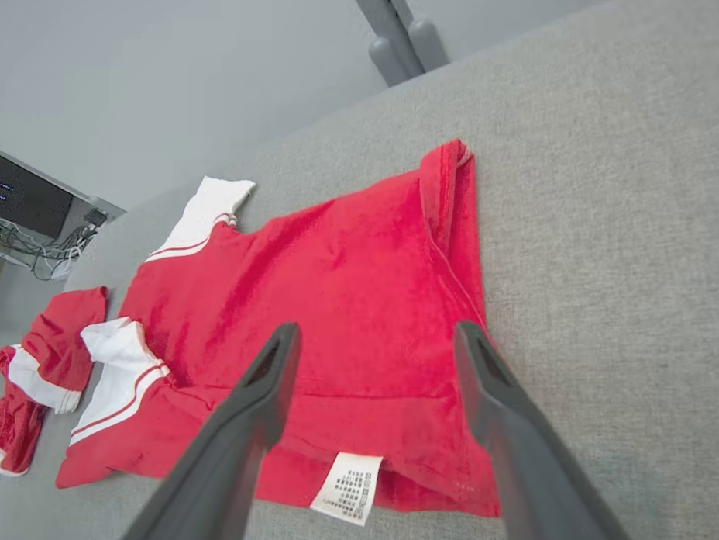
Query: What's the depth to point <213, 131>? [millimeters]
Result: approx. 846 millimeters
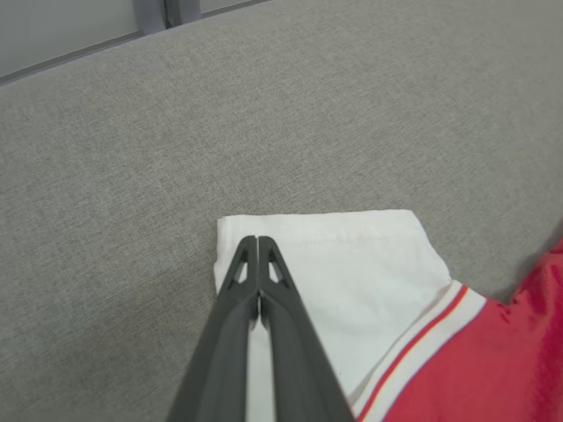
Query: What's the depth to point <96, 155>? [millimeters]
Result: approx. 139 millimeters
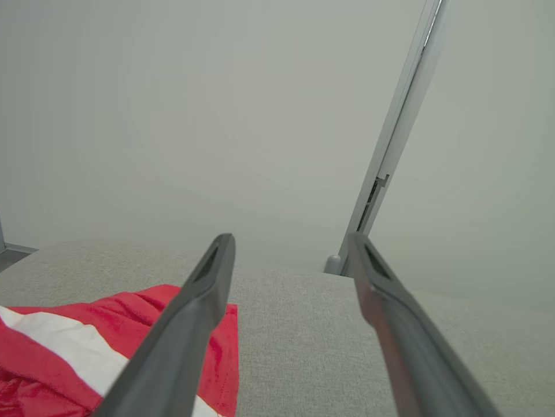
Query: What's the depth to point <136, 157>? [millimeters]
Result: approx. 724 millimeters
